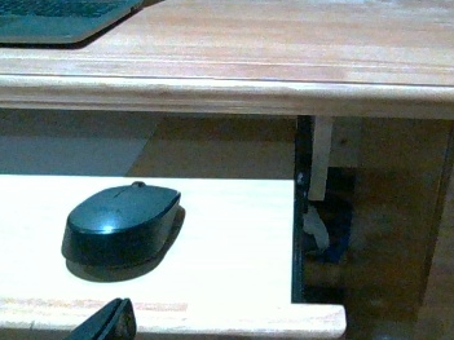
(1) how wide would u say the mouse at 123,225 is
Solution: ~6.1 cm
(2) depth of the mouse at 123,225
Solution: ~29.5 cm
